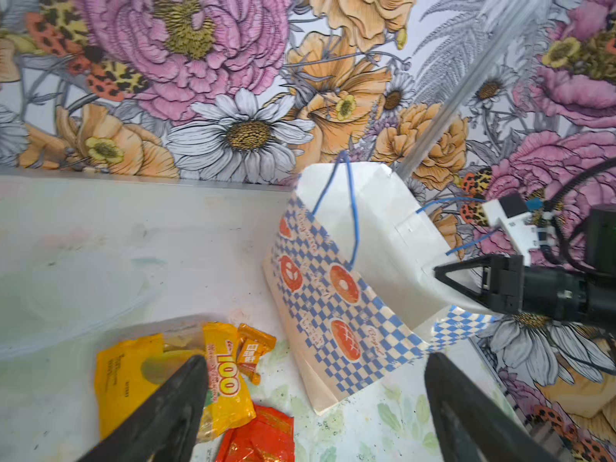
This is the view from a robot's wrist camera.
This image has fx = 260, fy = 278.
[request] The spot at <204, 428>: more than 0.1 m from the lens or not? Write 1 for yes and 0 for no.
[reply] 1
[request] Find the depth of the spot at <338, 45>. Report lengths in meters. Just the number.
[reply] 0.54
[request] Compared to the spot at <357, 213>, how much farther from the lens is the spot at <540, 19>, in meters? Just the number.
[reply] 0.10
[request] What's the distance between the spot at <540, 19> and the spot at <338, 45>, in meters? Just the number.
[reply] 0.50
